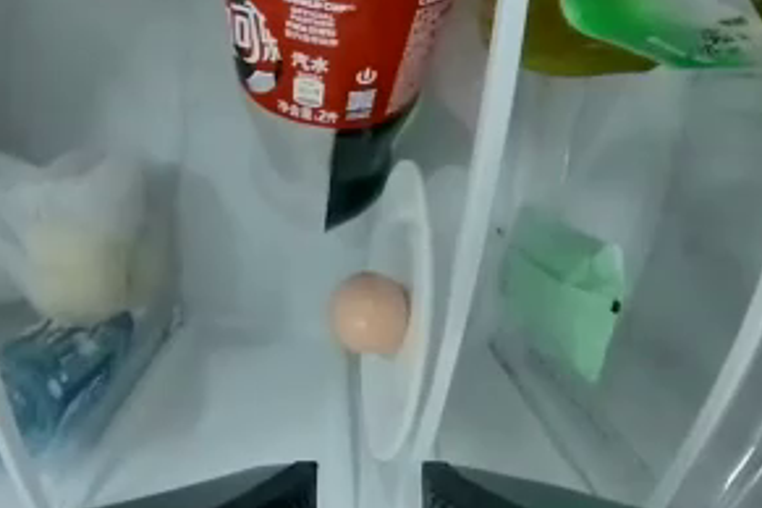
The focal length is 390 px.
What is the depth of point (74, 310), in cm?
25.0
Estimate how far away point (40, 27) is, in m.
0.295
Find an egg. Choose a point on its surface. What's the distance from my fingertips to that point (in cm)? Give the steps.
Where the fingertips would meet: pixel (337, 468), depth ≈ 10.7 cm
Egg: pixel (370, 307), depth ≈ 17.8 cm
Ahead = object depth - fingertip depth = 17.8 - 10.7 = 7.1 cm
Right of the fingertips ≈ 1.1 cm
Down from the fingertips ≈ -4.2 cm
Straight-line distance = √(ahead² + right² + down²) = √(7.1² + 1.1² + (-4.2)²) = 8.3 cm
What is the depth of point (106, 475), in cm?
22.5
